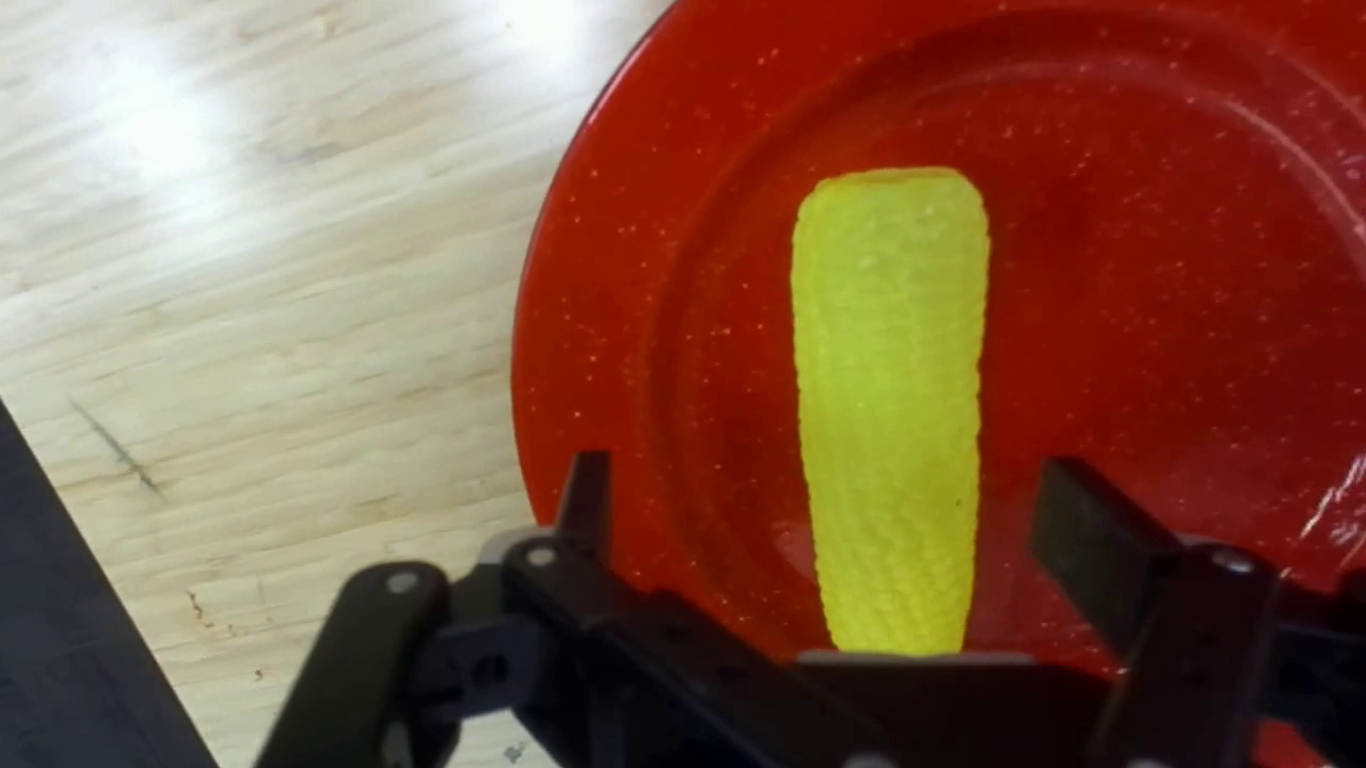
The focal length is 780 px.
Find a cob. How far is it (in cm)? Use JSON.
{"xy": [891, 405], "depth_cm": 16.9}
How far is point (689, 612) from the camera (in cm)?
9.6
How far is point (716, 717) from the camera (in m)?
0.08
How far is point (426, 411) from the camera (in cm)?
23.7
